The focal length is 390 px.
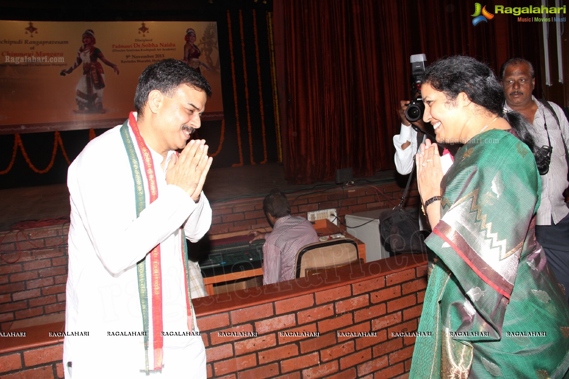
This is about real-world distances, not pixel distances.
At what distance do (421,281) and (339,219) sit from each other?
2.22m

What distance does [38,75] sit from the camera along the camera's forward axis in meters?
5.67

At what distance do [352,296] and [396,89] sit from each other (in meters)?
3.82

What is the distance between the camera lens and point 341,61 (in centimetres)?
490

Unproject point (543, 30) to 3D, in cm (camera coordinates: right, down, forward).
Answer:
(370, -228, 560)

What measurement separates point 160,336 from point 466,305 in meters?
0.95

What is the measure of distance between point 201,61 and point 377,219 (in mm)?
4205

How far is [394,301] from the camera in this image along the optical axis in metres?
2.09

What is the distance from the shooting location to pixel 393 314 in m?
2.09

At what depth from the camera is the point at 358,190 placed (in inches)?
178

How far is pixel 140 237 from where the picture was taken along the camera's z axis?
3.56 ft

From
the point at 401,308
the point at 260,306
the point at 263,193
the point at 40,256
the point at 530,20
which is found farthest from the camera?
the point at 530,20

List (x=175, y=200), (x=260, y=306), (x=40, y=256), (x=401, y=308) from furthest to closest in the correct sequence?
(x=40, y=256) → (x=401, y=308) → (x=260, y=306) → (x=175, y=200)

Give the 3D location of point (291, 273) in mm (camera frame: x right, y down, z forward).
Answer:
(47, 575, 2660)

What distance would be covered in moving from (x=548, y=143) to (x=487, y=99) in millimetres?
1467

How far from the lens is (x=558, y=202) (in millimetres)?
2354

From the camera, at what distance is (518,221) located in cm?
112

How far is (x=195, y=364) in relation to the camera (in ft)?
4.31

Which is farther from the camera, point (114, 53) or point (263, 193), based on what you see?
point (114, 53)

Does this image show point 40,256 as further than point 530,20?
No

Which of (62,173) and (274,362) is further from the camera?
(62,173)

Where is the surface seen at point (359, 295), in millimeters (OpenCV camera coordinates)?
(382, 541, 1987)

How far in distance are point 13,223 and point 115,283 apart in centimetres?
313
